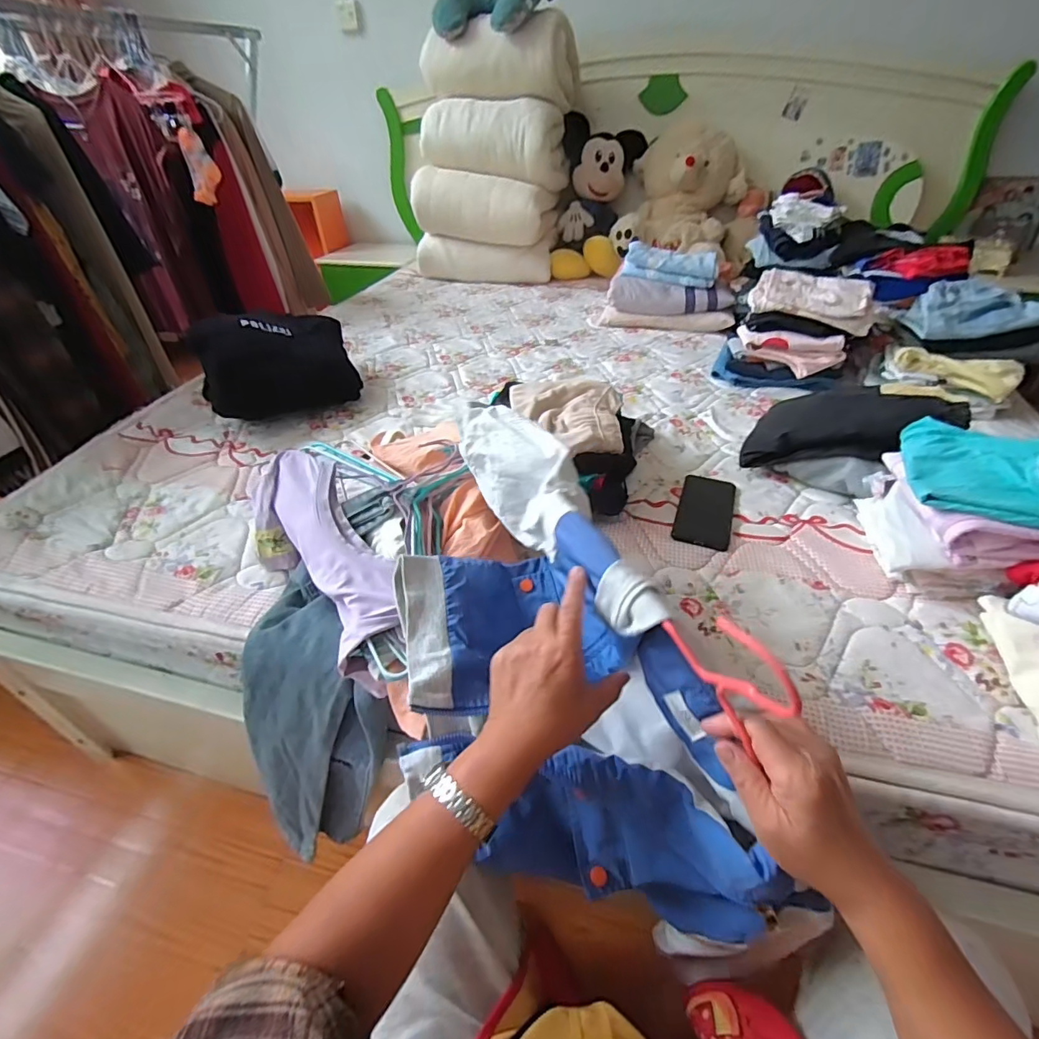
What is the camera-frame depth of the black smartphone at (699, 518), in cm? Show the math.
Edges: (715, 479), (698, 546)
True size parallel to the image plane: about 10.6 cm
Size in the image = sqrt((715 - 698)^2 + (546 - 479)^2) = 69 px
Focal length: about 500 px
Depth = focal length * true size / size in the image = 500 * 10.6 / 69 = 76.8 cm
